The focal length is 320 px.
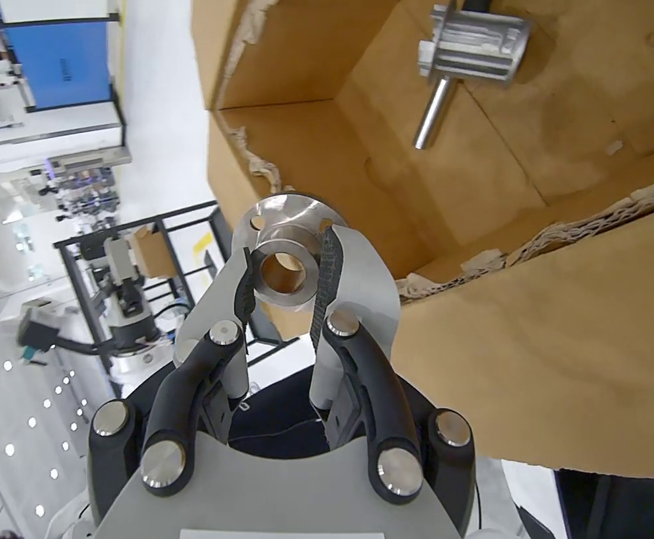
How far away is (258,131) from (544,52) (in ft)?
0.790

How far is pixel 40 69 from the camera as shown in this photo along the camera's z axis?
2756 mm

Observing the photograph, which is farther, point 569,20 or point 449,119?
point 449,119

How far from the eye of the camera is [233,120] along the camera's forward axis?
28.7 centimetres

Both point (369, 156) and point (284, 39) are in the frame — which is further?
point (369, 156)

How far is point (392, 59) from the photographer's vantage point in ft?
0.961

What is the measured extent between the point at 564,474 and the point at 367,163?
767mm

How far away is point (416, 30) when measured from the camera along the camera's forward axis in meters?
0.264

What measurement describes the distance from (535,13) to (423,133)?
0.117 metres

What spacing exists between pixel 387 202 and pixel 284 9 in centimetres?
21.3

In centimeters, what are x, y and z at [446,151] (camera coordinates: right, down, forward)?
(10.9, -11.0, 29.3)

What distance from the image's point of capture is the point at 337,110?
35.8cm

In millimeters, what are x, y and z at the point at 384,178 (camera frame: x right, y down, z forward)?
(63, -105, 358)

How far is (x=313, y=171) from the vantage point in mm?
326

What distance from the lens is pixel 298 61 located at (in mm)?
276

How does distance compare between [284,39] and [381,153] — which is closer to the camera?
[284,39]

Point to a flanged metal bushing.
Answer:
(282, 218)

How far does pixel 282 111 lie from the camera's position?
320 millimetres
